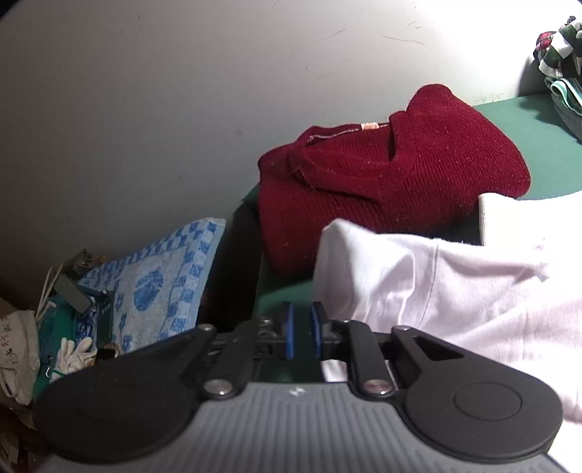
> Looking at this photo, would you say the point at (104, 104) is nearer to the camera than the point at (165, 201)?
Yes
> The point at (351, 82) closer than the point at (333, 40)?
No
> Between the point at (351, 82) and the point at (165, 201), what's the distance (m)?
0.406
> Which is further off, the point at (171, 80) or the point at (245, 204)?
point at (245, 204)
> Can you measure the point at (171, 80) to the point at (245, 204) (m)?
0.266
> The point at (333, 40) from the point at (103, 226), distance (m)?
0.624
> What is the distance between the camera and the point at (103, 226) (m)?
0.539
